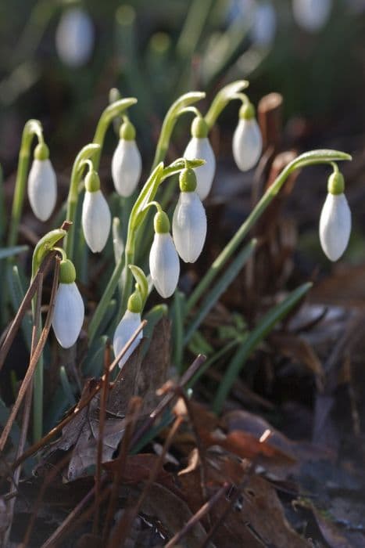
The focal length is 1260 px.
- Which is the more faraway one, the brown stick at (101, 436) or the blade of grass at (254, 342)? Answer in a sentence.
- The blade of grass is further.
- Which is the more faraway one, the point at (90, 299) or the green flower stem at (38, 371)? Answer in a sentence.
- The point at (90, 299) is further.
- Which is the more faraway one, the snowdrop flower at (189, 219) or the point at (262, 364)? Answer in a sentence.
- The point at (262, 364) is further.
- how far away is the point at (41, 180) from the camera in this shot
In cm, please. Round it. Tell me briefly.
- 40 centimetres or so.
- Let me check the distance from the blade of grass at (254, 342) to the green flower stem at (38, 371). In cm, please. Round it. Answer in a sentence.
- My estimate is 9 centimetres.
